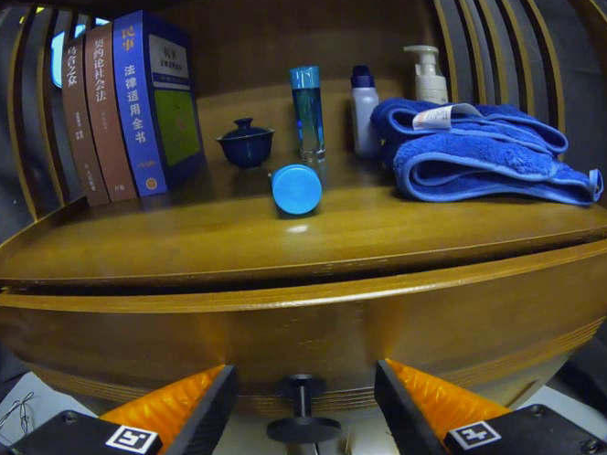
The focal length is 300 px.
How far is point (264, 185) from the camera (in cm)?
26.9
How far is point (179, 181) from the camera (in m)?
0.339
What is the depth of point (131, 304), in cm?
11.5
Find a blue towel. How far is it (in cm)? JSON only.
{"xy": [482, 159], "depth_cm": 16.0}
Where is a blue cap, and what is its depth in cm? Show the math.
Location: (294, 179)
Endpoints: (271, 189), (321, 189)
Apparent size = 321 - 271 = 50 px
Actual size ~ 3.1 cm
Depth = focal length * actual size / apparent size = 300 * 3.1 / 50 = 18.6 cm
